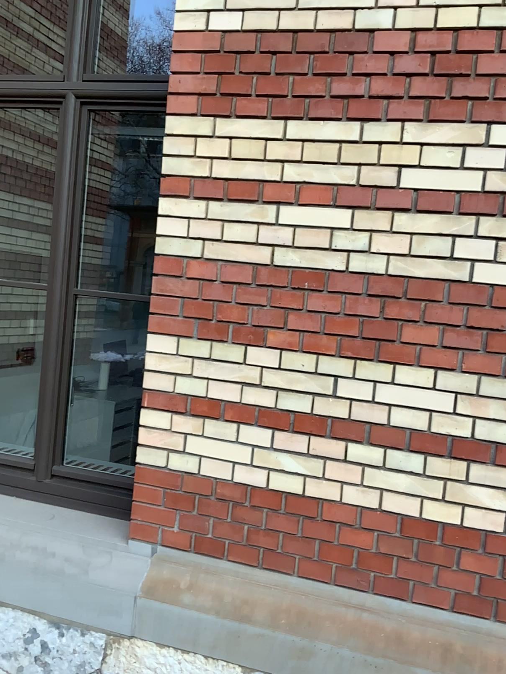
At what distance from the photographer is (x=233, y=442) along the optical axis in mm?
2354

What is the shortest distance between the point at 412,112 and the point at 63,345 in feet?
5.43

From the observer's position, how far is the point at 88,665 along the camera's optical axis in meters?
2.47

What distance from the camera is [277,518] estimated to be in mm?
2314

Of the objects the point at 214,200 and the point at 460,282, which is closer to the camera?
the point at 460,282

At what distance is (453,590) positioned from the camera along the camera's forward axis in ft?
7.03

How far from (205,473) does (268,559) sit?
14.4 inches

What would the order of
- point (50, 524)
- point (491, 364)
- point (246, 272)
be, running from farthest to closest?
point (50, 524) → point (246, 272) → point (491, 364)

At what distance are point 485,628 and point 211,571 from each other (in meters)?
0.92

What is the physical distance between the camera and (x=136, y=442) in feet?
8.15

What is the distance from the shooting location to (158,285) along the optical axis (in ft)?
7.95

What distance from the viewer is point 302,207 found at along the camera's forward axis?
2237 millimetres

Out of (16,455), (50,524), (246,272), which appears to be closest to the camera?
(246,272)

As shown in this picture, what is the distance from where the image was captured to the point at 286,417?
7.49 ft

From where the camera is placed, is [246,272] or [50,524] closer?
[246,272]

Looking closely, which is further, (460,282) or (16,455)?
(16,455)

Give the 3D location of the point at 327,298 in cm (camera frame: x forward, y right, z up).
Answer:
(222, 25, 13)

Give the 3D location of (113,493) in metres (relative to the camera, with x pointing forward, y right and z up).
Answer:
(2.74, -0.57, -0.64)

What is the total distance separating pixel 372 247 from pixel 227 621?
136 centimetres

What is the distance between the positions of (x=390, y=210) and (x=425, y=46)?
1.71 ft

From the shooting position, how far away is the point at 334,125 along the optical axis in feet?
7.20

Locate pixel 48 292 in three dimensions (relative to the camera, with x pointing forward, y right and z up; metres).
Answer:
(2.83, -0.86, 0.19)

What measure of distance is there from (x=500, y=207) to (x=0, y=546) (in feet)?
7.16
